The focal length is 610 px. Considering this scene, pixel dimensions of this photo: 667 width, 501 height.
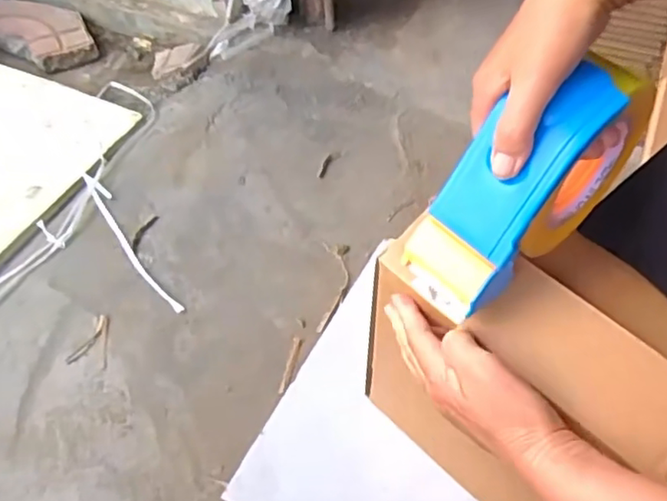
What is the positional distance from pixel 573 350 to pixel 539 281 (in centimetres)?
5.0

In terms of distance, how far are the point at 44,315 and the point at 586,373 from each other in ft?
1.916

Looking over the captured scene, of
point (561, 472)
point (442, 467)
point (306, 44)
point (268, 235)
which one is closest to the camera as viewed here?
point (561, 472)

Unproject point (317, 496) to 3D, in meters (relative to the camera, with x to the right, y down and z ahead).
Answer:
(-0.015, 0.229, 0.559)

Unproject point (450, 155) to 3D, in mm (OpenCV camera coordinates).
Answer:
(159, -128, 828)

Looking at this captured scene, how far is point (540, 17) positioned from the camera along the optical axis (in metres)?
0.332

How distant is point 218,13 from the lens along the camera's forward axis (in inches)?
39.10

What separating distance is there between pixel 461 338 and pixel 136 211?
548mm

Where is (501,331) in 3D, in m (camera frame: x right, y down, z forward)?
(0.110, 0.053, 0.391)

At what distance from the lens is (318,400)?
617 millimetres

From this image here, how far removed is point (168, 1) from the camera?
41.03 inches

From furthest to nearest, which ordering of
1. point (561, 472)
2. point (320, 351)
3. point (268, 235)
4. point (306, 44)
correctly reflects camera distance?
point (306, 44), point (268, 235), point (320, 351), point (561, 472)

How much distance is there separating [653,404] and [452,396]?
11.9cm

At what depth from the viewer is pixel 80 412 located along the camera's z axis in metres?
0.631

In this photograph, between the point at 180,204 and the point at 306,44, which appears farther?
the point at 306,44

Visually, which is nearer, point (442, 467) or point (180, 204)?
point (442, 467)

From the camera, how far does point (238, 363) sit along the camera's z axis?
0.663 meters

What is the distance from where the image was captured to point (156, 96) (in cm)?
96.5

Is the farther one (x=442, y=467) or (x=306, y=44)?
(x=306, y=44)

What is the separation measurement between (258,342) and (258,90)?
16.67 inches

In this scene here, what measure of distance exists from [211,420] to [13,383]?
0.690ft

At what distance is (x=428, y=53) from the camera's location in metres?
0.966

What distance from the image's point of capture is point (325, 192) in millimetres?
807
